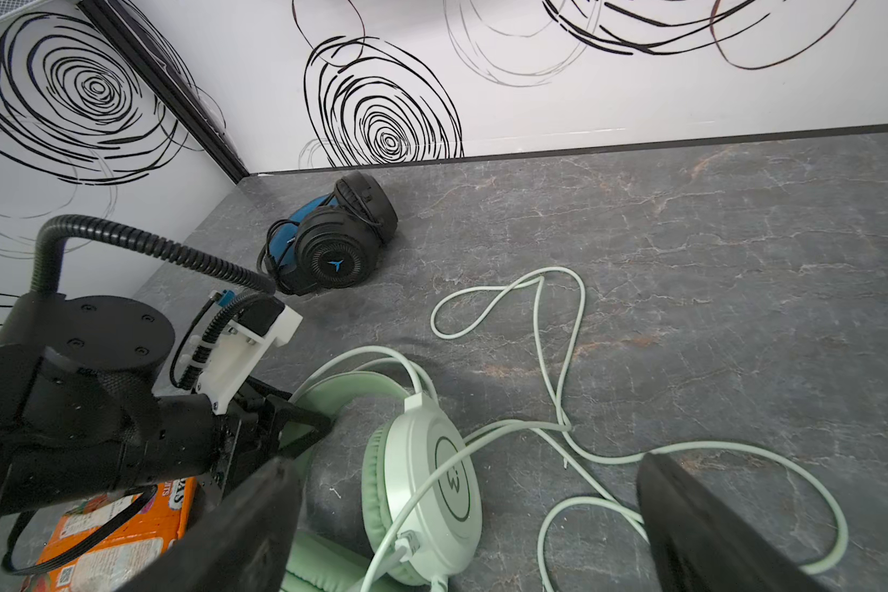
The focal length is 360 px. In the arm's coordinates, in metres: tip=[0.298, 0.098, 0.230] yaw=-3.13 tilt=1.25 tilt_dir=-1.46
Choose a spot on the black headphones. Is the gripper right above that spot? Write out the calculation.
Black headphones: pixel (333, 250)
Where the gripper would land: (550, 574)
Error right in the picture ≈ -0.202 m
Error up in the picture ≈ 0.283 m
Picture right, in the arm's axes = (cos(yaw), sin(yaw)) = (cos(-3.13), sin(-3.13)) = (-1.000, -0.012)
Picture up, in the arm's axes = (-sin(yaw), cos(yaw)) = (0.012, -1.000)
Move = error right × picture right + error up × picture up = -0.202 × (-1.000, -0.012) + 0.283 × (0.012, -1.000) = (0.205, -0.281) m
Goal = tip + move = (0.298, 0.098) + (0.205, -0.281) = (0.503, -0.183) m
Length of the move = √(0.205² + (-0.281)²) = 0.348 m
Lined up (within 0.02 m)? 0.348 ≥ 0.02, so no
